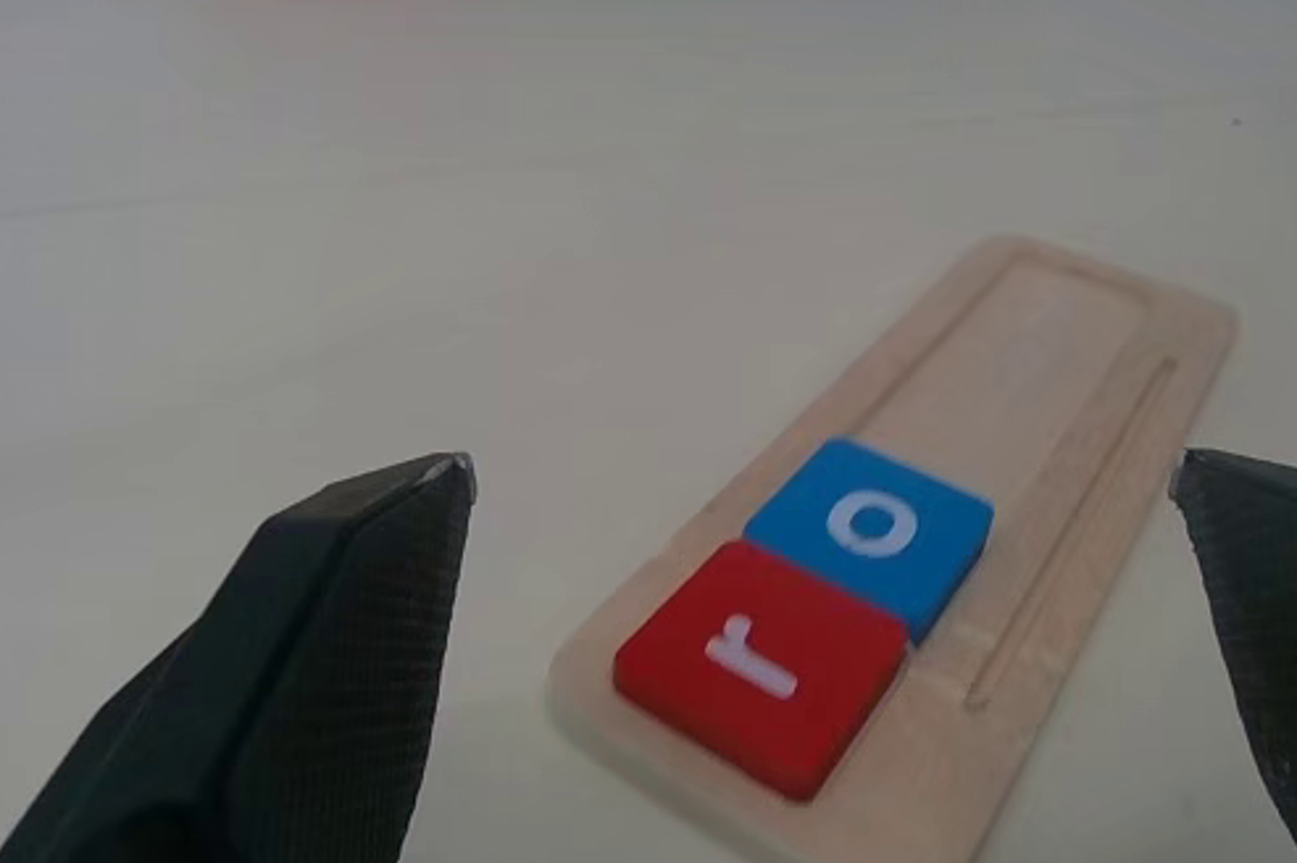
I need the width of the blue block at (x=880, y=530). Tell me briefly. The blue block at (x=880, y=530) is approximately 32 mm in width.
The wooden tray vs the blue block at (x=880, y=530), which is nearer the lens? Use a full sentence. Between the blue block at (x=880, y=530) and the wooden tray, the nearer to the camera turns out to be the blue block.
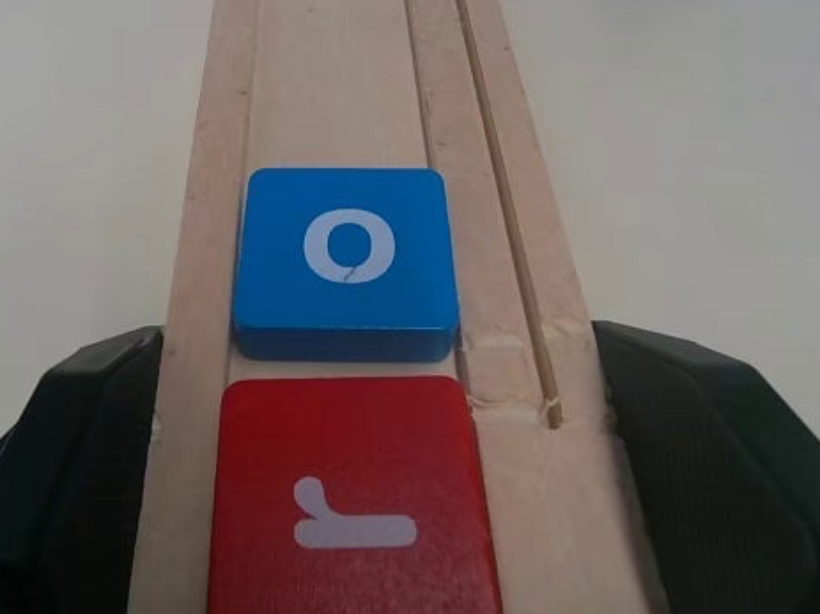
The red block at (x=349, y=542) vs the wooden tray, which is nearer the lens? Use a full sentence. Between the wooden tray and the red block at (x=349, y=542), the nearer to the camera turns out to be the red block.
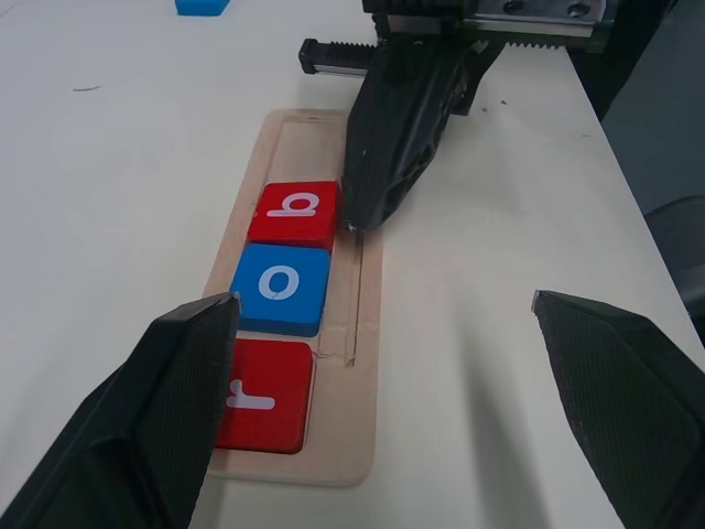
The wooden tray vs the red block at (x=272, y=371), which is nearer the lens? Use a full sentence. Between the red block at (x=272, y=371) and the wooden tray, the nearer to the camera turns out to be the red block.
